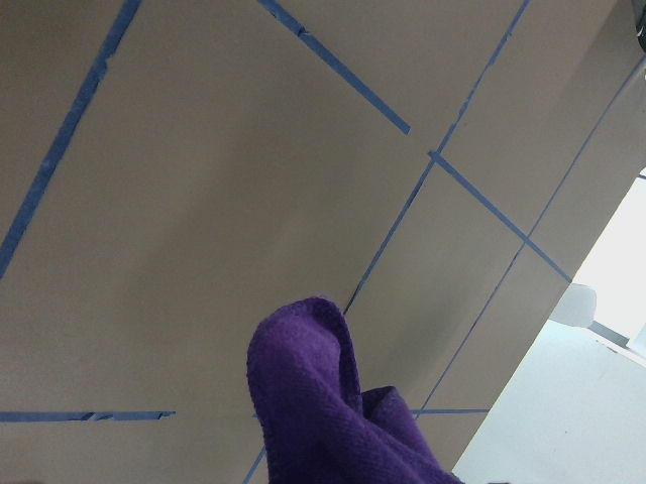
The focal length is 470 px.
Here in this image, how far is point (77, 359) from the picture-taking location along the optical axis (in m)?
0.402

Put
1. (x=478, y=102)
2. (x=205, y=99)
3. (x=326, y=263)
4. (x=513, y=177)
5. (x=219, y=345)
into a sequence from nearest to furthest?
(x=205, y=99) < (x=219, y=345) < (x=326, y=263) < (x=478, y=102) < (x=513, y=177)

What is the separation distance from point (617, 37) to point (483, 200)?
0.373 metres

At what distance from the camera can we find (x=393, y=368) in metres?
0.794

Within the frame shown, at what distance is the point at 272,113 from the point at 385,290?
0.337 m

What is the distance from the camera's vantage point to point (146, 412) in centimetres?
47.8

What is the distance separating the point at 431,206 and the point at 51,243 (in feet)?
1.523

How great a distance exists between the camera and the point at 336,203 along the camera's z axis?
1.720 ft

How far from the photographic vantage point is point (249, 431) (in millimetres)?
608

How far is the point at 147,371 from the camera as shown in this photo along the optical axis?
0.457 m

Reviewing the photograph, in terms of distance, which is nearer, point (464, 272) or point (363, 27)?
point (363, 27)

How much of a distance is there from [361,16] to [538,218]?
2.033 feet

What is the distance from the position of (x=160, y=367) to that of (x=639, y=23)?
1.016m

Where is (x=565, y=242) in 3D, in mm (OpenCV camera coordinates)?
(547, -5, 1060)

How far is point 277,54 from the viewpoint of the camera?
0.396m

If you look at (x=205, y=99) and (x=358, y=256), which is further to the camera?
(x=358, y=256)

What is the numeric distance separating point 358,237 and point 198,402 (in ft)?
0.870

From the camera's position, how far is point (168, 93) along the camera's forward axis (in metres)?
0.352

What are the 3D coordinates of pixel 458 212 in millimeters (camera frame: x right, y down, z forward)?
(201, -48, 699)

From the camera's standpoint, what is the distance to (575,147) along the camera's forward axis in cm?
86.7

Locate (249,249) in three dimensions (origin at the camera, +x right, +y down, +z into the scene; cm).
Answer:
(-7.4, 0.5, 47.3)

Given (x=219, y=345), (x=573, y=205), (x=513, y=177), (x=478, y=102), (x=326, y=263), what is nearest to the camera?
(x=219, y=345)

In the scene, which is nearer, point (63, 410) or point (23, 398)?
point (23, 398)
